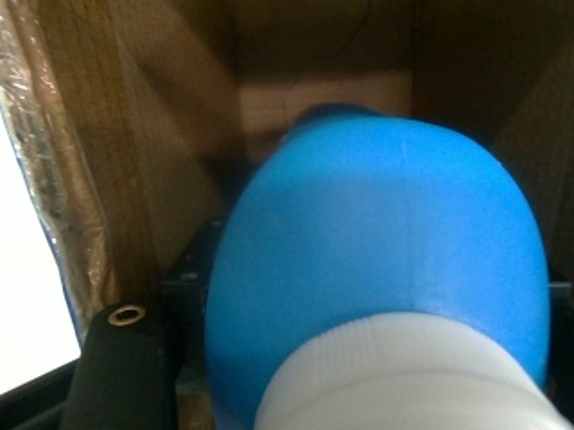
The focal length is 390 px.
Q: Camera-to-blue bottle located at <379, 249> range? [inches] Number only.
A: 2.4
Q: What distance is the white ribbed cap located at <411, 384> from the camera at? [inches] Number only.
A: 1.8
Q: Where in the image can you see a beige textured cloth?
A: can't see any beige textured cloth
